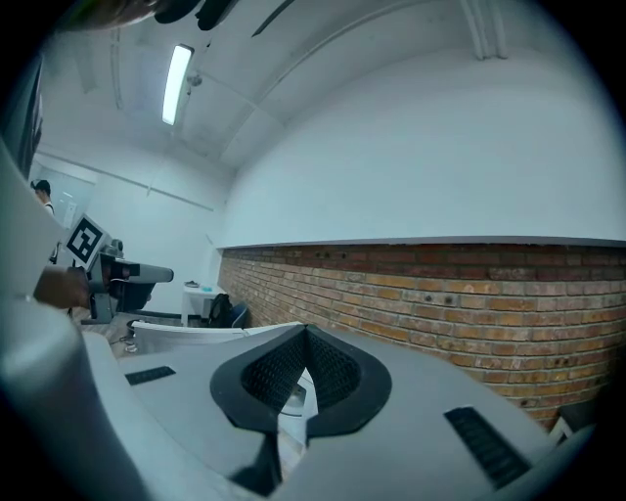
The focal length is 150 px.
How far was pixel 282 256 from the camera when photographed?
4.146ft

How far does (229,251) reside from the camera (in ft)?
7.577

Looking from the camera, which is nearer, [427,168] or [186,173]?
[427,168]

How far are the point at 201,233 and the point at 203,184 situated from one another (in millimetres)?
946

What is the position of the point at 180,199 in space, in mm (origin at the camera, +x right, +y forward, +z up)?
(-2316, 2021, 897)

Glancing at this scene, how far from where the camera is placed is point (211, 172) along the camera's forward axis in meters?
2.390

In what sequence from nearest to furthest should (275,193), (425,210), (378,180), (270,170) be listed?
(425,210) < (378,180) < (275,193) < (270,170)

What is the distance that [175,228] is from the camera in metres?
1.995

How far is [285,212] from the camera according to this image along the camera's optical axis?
1.123m

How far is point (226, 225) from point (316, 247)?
194.0 cm

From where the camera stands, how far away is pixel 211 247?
2.466 metres

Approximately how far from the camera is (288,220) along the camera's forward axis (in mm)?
1073

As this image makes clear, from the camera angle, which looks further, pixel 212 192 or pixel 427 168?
pixel 212 192

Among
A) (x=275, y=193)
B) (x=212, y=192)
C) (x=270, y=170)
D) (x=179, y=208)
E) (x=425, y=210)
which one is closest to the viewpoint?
(x=425, y=210)

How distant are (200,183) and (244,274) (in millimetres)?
2071

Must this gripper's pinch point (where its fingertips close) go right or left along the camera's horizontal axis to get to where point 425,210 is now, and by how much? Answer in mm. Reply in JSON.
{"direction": "right", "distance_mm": 457}

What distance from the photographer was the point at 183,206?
2.071 metres

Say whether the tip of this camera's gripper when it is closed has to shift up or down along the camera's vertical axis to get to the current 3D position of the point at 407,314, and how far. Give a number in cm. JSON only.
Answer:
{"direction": "down", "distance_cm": 23.5}

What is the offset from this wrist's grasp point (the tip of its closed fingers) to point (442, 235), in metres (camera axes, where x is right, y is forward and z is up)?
(0.482, 0.322, 0.105)

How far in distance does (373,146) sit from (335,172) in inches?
10.63

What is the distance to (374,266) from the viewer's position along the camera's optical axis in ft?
2.357

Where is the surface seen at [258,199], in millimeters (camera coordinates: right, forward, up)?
(-590, 1550, 568)

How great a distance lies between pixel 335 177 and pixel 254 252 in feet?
4.007

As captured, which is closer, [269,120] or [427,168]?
[427,168]

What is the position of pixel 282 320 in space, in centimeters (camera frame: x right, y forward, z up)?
(-23.0, 108.0, -55.5)

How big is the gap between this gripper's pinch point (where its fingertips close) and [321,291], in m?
0.827

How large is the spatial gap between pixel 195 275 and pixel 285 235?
2.316 meters
